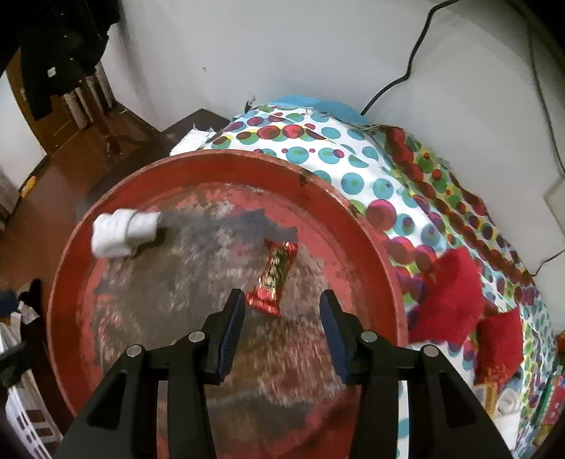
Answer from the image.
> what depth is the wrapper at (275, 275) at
16.2 cm
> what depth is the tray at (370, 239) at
15.8 cm
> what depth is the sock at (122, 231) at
15.3 cm
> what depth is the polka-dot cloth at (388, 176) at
21.2 cm
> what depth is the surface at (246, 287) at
17.7 cm
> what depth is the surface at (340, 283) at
18.1 cm
